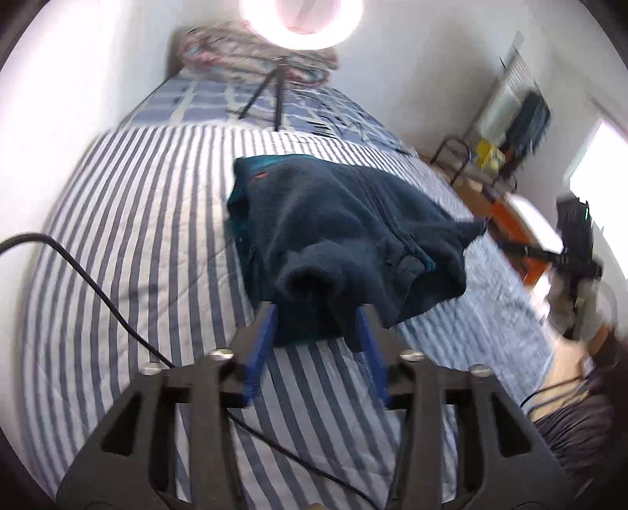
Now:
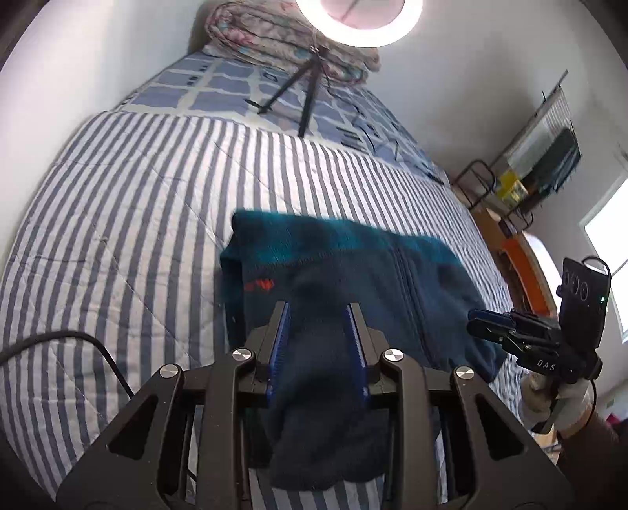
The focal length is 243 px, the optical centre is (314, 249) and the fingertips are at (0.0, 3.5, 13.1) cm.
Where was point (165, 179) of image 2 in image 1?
[175, 168]
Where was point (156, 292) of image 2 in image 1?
[180, 235]
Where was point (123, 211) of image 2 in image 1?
[145, 191]
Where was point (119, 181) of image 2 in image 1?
[138, 174]
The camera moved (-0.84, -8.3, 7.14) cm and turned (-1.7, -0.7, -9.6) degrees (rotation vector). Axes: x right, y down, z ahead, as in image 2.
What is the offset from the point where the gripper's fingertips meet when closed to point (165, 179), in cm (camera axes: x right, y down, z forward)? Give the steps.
Match in image 1: (175, 168)
Lens distortion: too large to triangulate
Depth by eye ≈ 23.8 cm
Right of the camera ≈ -17.5 cm
Down from the camera ≈ -8.3 cm
From the fingertips = (right, down, depth) − fingertips = (-17.5, -8.3, 23.8) − (0.0, 3.5, 13.1) = (-17.5, -11.8, 10.7) cm
Is that point where the fingertips would close? no
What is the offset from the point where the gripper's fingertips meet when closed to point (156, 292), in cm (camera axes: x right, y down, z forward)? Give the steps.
Match in image 1: (180, 235)
Lens distortion: too large to triangulate
Depth by eye ≈ 17.1 cm
Right of the camera ≈ -13.3 cm
Down from the camera ≈ 3.6 cm
From the fingertips = (right, down, depth) − fingertips = (-13.3, 3.6, 17.1) − (0.0, 3.5, 13.1) = (-13.3, 0.1, 4.0) cm
Is that point where the fingertips would close? no
